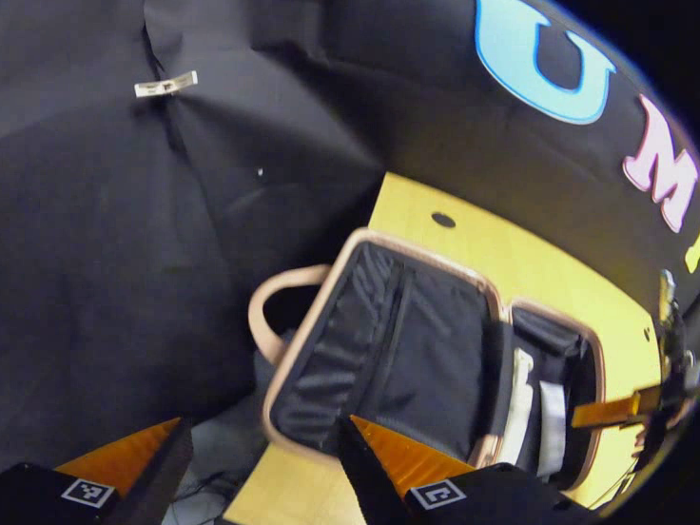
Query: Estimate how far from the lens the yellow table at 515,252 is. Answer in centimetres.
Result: Its depth is about 64.9 cm.
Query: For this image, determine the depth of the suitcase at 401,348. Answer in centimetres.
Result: 34.8 cm.
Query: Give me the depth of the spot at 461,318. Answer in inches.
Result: The depth is 15.9 in.
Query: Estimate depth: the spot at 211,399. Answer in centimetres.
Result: About 69.1 cm.
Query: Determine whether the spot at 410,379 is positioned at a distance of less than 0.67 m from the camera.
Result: yes
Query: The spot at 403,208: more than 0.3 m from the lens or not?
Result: yes
